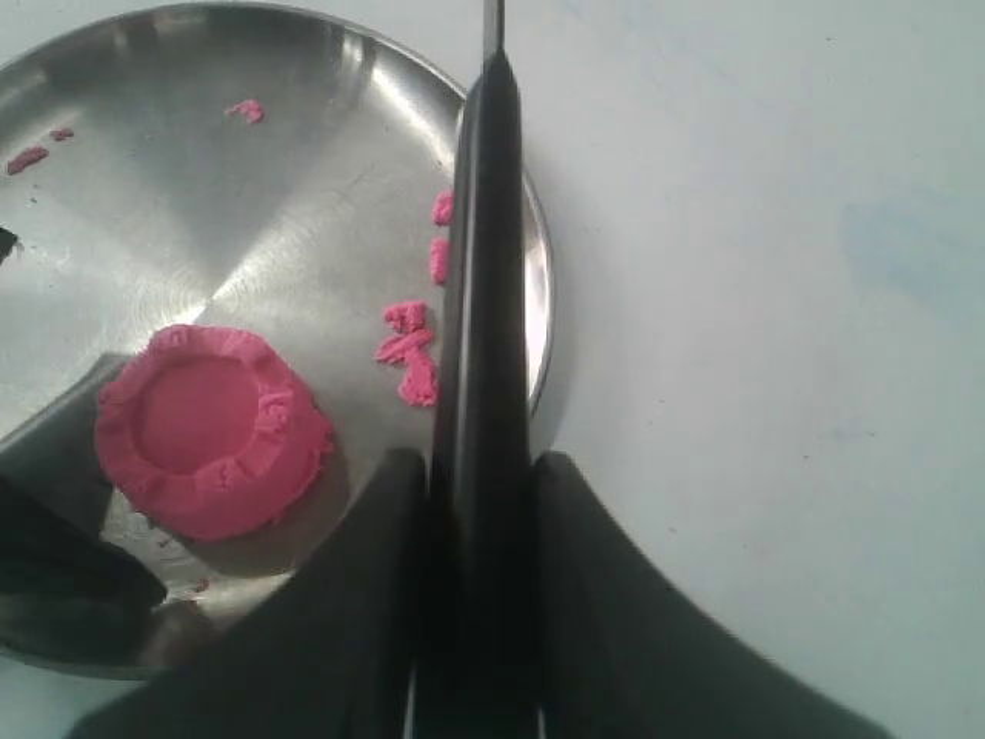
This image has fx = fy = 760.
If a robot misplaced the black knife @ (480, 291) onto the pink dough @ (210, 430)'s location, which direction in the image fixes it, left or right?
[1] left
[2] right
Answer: 2
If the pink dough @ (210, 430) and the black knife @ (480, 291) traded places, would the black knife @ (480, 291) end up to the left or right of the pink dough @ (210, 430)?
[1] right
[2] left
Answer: 2
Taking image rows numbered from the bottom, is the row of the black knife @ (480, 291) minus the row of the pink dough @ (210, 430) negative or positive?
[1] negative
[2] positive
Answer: 2
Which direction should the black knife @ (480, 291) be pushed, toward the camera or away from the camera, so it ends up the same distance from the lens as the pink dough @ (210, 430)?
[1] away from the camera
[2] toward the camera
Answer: 1
